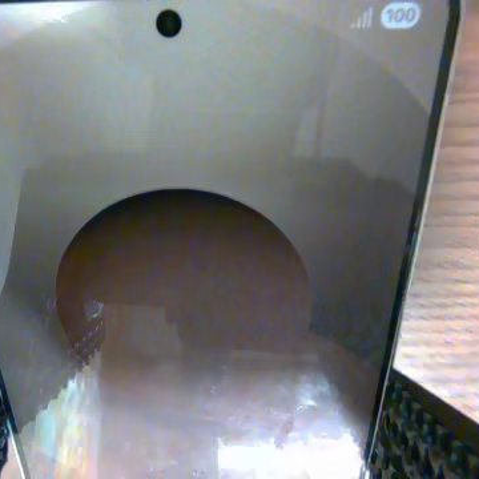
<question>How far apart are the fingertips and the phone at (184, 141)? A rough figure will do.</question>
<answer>~5 centimetres</answer>
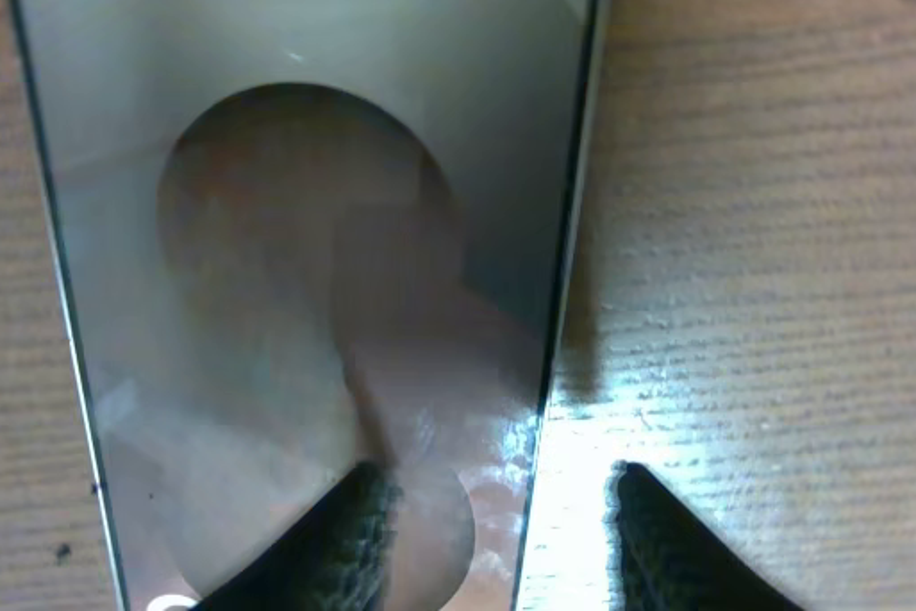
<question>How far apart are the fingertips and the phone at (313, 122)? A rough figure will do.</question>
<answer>~7 centimetres</answer>
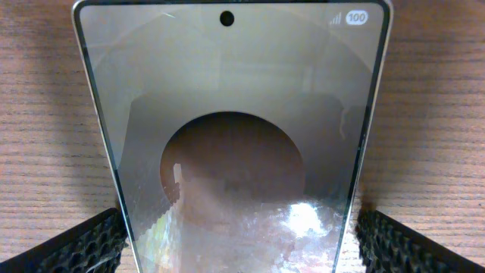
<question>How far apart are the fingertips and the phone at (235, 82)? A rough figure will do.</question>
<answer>~6 centimetres</answer>
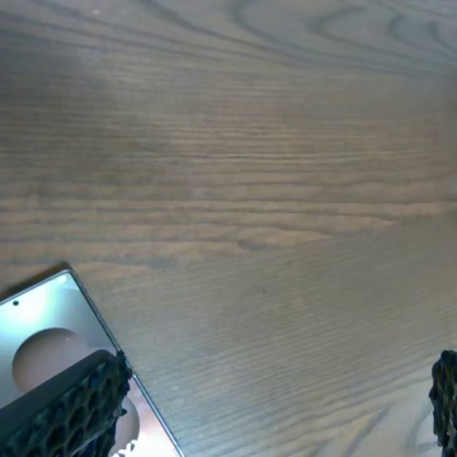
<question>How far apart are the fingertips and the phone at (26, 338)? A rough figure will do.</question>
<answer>~25 centimetres</answer>
